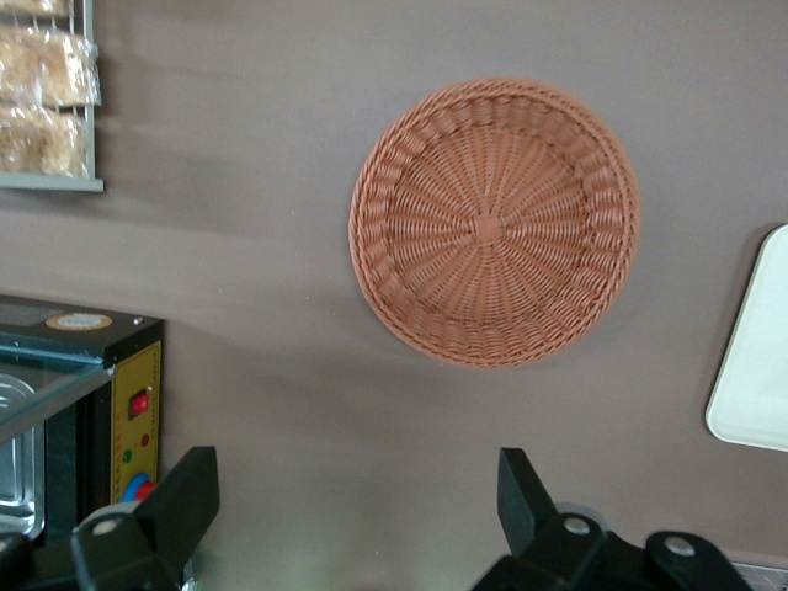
To line the hand up with the basket near 494,222, how far left or right, and how far up or down? 4.7 inches right / 3.1 inches up
How far forward along the tool axis does the basket near 494,222 sit relative to the gripper's fingertips? 14.7 inches
